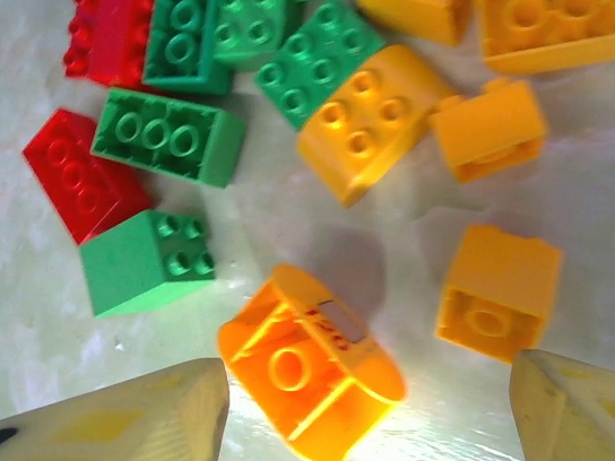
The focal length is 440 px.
Query: quick one: does the green brick @ <165, 135> move right or left to get to the orange lego @ <323, 382>?
Result: right
Query: in this photo, which way does the orange lego @ <323, 382> have to slide to end up at the orange block @ <501, 281>: right or left?
Result: right
Query: Which way in the image, up or down, should the robot move the orange block @ <501, 281> to put it at the orange lego @ <323, 382>?
Result: down
Query: Estimate the width of the orange block @ <501, 281>: is it below 2 cm?
Result: No
Query: Would a finger opening of 6.9 cm be too small for the green brick @ <165, 135>?
Result: No
Query: To get to the orange block @ <501, 281>, does the green brick @ <165, 135> need to travel up or down in the frame?
Result: down
Query: Does the orange lego @ <323, 382> span more than 4 cm in width?
Result: Yes
